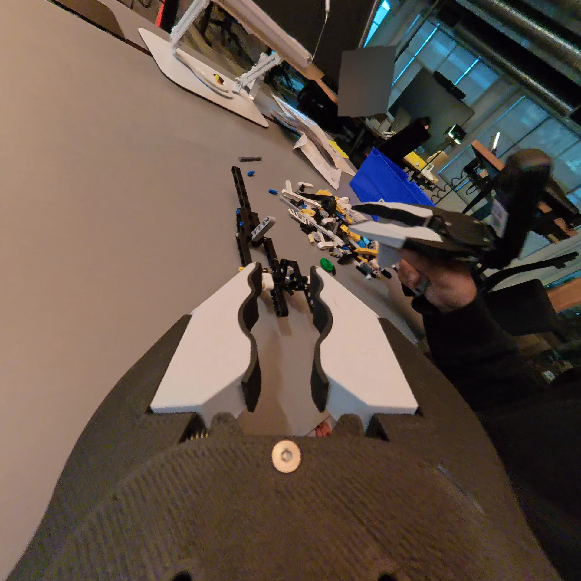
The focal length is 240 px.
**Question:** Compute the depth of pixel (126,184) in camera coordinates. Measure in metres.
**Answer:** 0.217 metres.

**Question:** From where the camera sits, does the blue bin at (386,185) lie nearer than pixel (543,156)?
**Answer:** No.

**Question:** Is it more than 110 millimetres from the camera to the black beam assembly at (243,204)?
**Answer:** Yes.

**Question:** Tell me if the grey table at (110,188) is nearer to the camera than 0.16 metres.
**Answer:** No.

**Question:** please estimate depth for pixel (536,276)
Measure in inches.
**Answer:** 195.8 inches.

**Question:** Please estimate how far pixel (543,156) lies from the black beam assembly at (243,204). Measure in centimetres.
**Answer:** 28.5 centimetres.

